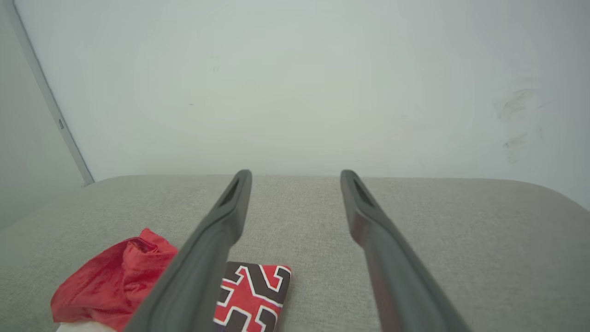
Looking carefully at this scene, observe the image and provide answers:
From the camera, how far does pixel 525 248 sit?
0.836 feet

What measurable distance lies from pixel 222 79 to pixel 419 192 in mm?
568

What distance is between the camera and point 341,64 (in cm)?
54.6

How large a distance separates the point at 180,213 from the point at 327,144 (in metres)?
0.406

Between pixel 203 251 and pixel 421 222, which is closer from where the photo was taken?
pixel 203 251

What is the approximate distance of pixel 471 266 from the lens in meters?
0.241

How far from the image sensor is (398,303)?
56 mm

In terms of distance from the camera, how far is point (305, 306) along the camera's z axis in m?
0.220

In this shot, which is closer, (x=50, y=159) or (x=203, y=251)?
(x=203, y=251)

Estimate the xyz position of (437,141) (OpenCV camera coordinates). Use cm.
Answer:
(36.4, -5.1, 55.9)

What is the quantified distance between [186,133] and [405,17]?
2.241 feet

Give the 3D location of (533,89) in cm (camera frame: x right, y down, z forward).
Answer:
(52.8, -15.7, 46.3)

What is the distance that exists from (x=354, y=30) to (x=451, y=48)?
0.707ft

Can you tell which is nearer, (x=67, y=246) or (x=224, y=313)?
(x=224, y=313)

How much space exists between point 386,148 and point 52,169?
1.205 m

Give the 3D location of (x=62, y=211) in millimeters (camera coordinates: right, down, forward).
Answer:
(-498, 109, 463)

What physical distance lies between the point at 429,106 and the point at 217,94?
0.569m

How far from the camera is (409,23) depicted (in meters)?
0.480

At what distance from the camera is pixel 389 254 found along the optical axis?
0.066 metres

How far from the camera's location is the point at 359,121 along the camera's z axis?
0.588 m

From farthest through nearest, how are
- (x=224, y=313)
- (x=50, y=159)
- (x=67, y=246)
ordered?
(x=50, y=159) > (x=67, y=246) > (x=224, y=313)

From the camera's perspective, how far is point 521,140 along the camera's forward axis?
508 mm

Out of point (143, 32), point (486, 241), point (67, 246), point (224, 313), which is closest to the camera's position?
point (224, 313)
